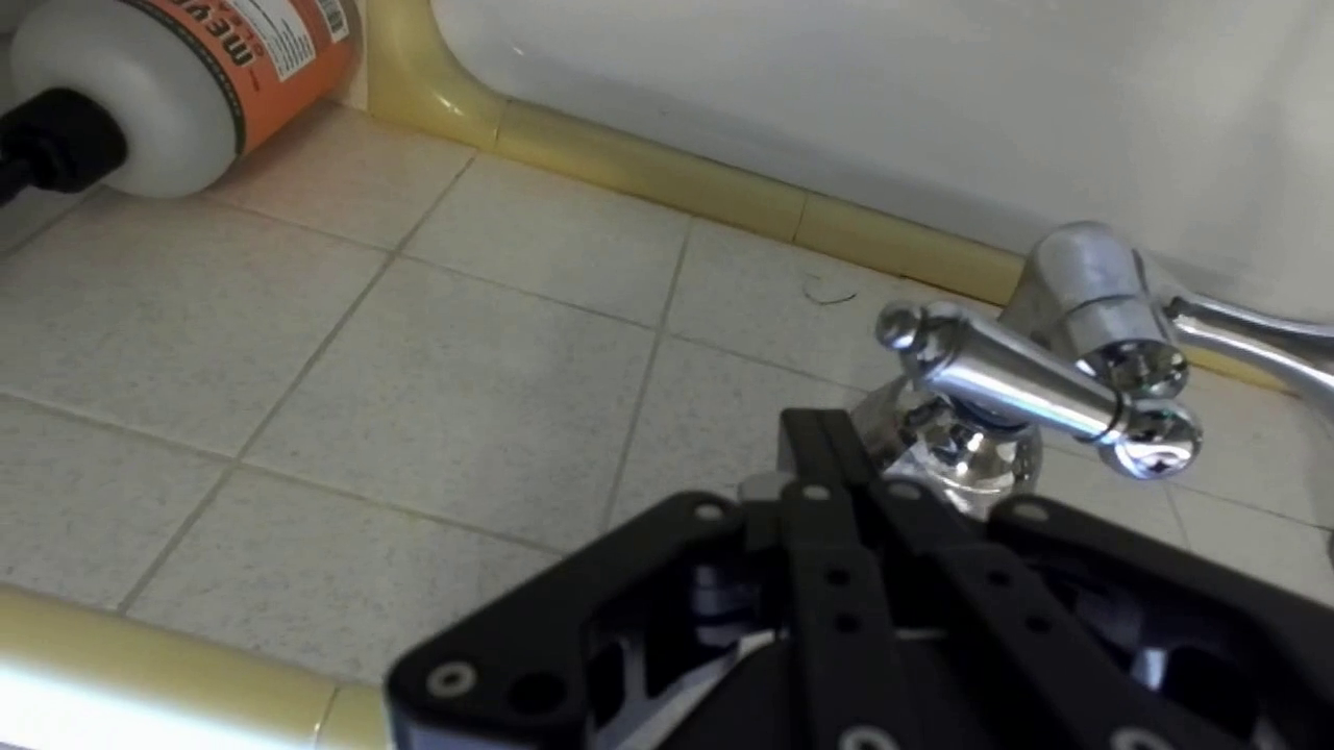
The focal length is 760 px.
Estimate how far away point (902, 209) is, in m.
0.380
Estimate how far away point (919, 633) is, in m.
0.098
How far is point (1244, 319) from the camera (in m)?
0.221
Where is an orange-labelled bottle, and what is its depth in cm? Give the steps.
Location: (193, 89)
Edges: (16, 103), (316, 103)
Size in pixels = 316 - 16 = 300 px
True size ≈ 10.1 cm
Distance = focal length · true size / size in pixels = 760 · 10.1 / 300 = 25.6 cm
